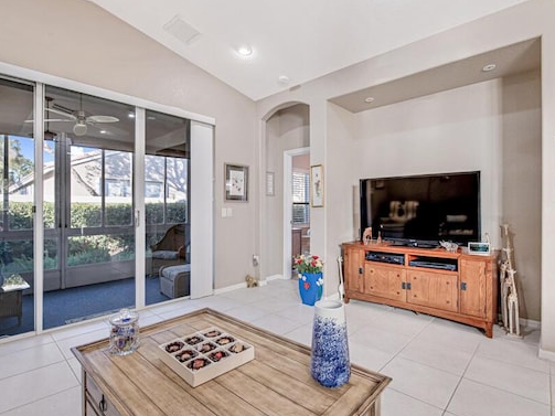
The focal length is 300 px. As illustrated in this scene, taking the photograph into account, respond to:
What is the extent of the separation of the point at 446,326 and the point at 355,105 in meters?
2.81

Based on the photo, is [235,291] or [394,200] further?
[235,291]

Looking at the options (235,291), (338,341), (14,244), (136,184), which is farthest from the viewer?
(235,291)

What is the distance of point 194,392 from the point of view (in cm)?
117

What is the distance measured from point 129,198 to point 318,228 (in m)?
2.32

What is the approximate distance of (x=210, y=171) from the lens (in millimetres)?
4168

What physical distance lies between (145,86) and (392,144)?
10.4 feet

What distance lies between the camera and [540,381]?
209 cm

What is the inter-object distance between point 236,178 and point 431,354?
3204mm

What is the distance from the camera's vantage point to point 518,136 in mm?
3057

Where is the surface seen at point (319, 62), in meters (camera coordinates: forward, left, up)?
(3.54, -0.50, 1.72)

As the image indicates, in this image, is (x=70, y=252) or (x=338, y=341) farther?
(x=70, y=252)

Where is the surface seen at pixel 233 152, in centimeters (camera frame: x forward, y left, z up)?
(443, 65, 82)

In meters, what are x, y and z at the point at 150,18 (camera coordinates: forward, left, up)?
(3.26, 1.38, 2.07)

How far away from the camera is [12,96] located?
9.18 feet

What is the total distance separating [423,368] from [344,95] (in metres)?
2.92

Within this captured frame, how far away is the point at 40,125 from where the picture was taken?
289 cm

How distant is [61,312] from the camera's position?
322 centimetres

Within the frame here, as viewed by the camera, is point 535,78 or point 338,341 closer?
point 338,341

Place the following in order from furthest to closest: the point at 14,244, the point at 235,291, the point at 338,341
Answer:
the point at 235,291, the point at 14,244, the point at 338,341

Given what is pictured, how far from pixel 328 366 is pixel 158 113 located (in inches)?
138

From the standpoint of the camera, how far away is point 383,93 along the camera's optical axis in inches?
139

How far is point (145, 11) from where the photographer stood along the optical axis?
3.18 metres
